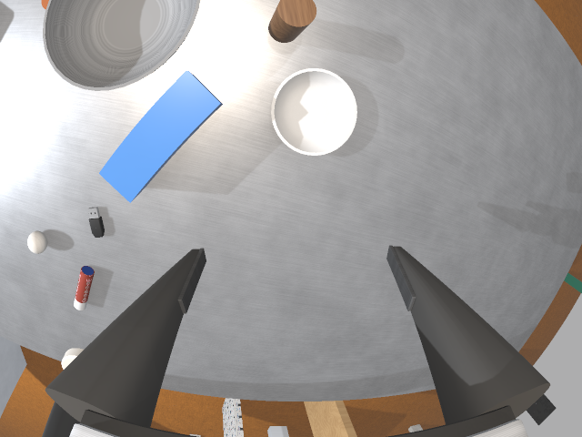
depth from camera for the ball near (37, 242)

Maybe 25 centimeters.

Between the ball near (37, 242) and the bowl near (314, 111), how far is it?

Roughly 35 centimeters.

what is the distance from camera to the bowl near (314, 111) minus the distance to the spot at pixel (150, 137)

6 centimeters farther.

